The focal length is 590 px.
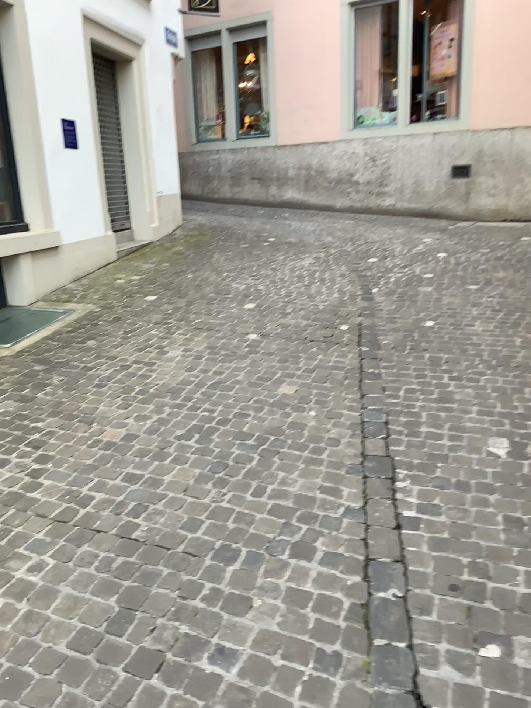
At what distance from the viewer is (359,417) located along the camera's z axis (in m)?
3.19

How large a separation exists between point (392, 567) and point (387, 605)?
0.19 meters

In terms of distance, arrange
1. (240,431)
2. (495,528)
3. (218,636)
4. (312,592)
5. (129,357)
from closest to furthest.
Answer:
(218,636) < (312,592) < (495,528) < (240,431) < (129,357)

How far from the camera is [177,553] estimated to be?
7.17ft

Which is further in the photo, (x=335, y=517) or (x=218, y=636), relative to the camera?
(x=335, y=517)

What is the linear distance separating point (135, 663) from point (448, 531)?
48.5 inches

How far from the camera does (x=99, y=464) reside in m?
2.77

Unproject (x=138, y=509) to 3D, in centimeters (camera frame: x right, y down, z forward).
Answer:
(-52, 67, 244)

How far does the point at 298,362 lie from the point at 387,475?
1404mm

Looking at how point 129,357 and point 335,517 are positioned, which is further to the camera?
point 129,357

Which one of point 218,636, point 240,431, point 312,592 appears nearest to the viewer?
point 218,636

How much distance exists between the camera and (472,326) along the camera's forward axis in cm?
440

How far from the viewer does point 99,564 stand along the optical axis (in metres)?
2.13

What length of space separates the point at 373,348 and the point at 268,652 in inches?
104

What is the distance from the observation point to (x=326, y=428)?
3080mm

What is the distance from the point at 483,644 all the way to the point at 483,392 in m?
1.83

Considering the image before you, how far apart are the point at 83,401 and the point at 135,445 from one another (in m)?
0.66

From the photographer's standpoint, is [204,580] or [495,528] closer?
[204,580]

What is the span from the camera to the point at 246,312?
498 centimetres

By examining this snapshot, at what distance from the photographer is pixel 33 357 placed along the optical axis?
4.10 meters

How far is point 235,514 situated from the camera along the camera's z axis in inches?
94.7

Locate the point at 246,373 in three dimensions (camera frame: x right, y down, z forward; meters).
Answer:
(-0.12, 0.17, 3.77)

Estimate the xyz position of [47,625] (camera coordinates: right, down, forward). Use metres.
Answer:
(-0.69, 0.89, 1.87)
